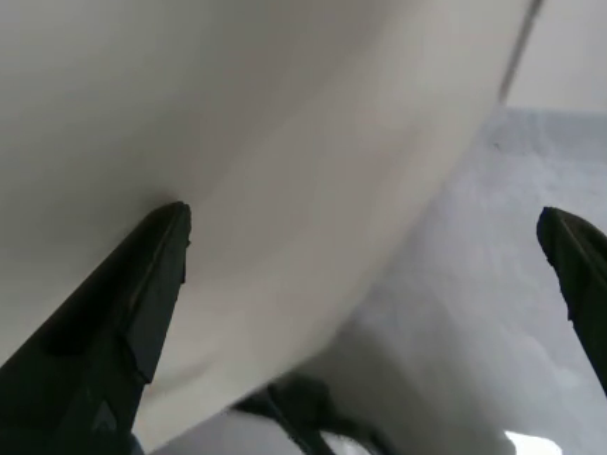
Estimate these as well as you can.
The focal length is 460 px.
How much more distant from the viewpoint is the point at [471, 230] than the point at [552, 109] (millimetres)? No need to be exact. Reply in plain English.
Behind the point at [552, 109], at a greater camera distance, sits the point at [471, 230], by 101 millimeters.
Is the point at [340, 365] out past 500 millimeters from the camera? Reply YES or NO.
YES
Where along the depth axis is the point at [502, 372], counting from the camera (millimetres)? No need to be exact. Reply in plain English.
The image puts the point at [502, 372] at a depth of 653 millimeters.
What depth would a depth sensor at the camera report for the point at [506, 338] (millimetres)? No need to be exact. Reply in plain English.
From the lens, the point at [506, 338] is about 657 millimeters away.
What depth would a depth sensor at the camera report for the point at [400, 383] (millimetres)? No need to be exact. Reply in plain English.
In this image, the depth of the point at [400, 383] is roughly 693 millimeters.
